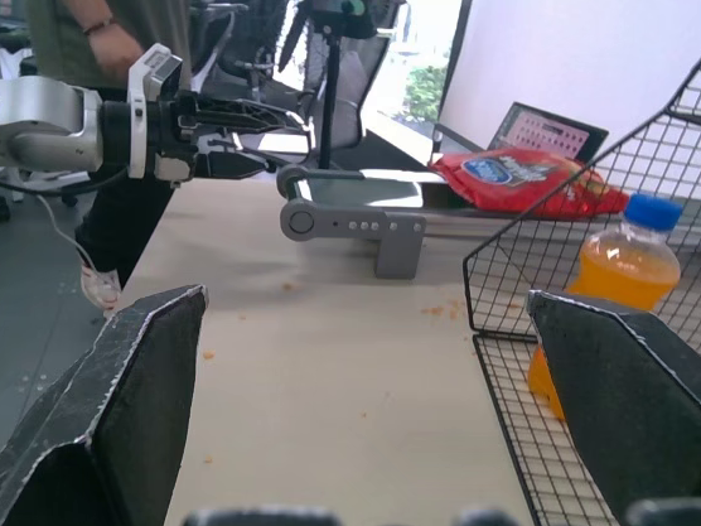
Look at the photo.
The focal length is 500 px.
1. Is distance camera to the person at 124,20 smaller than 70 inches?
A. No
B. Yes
B
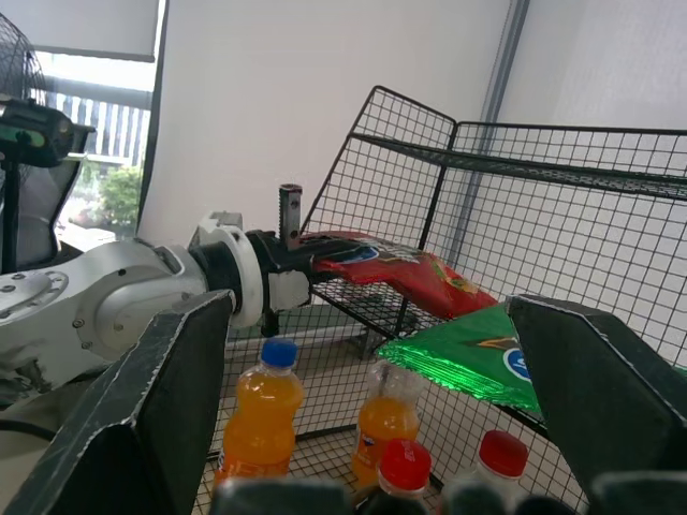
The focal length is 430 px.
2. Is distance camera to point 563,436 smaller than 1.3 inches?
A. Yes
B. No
B
